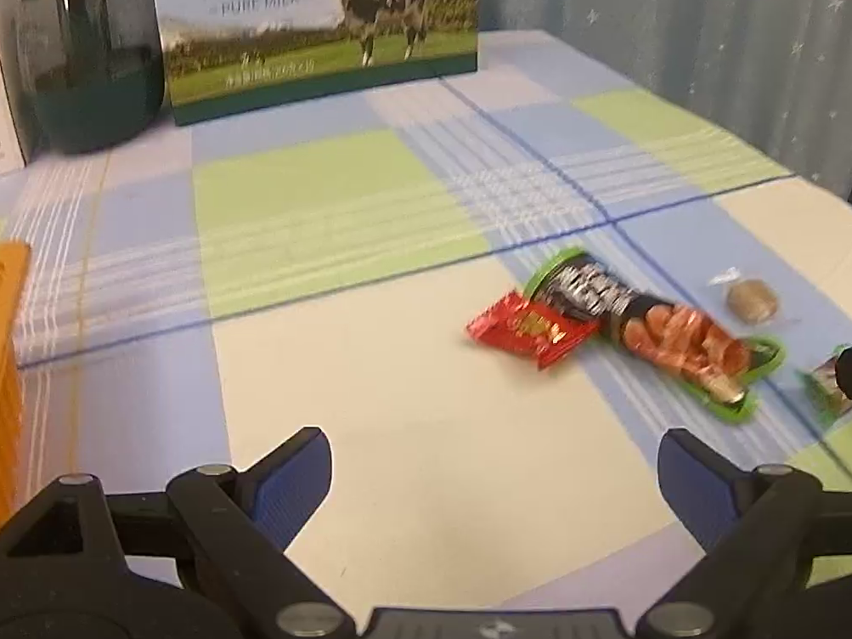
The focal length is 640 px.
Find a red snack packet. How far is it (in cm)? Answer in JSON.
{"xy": [519, 326], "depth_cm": 26.6}
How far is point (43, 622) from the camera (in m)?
0.049
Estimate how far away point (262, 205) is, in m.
0.368
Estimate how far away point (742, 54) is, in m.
1.010
